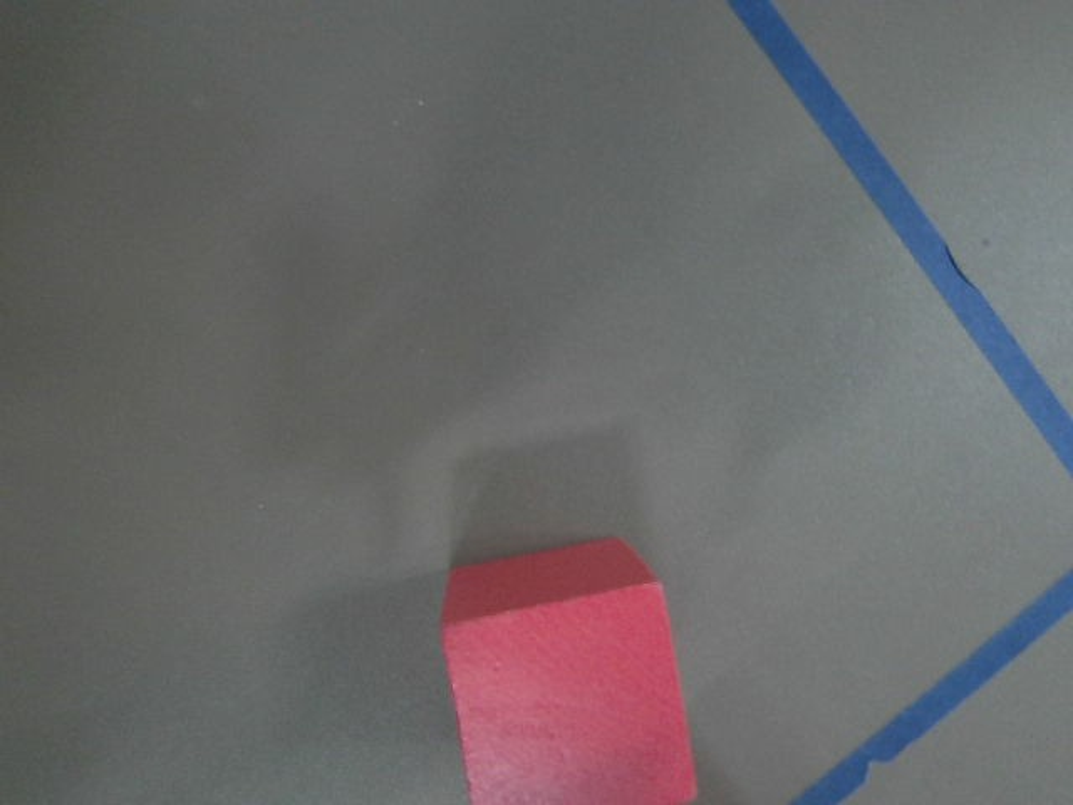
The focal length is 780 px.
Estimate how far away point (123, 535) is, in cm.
21.2
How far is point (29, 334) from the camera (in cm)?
20.8
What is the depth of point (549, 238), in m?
0.217
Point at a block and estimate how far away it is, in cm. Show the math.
Position in the image: (557, 636)
Opposite edges: (454, 703), (676, 665)
Size in pixels = √((676 - 454)² + (703 - 665)²) = 225 px
Physical size ≈ 4.8 cm
Depth = focal length · physical size / size in pixels = 780 · 4.8 / 225 = 16.6 cm
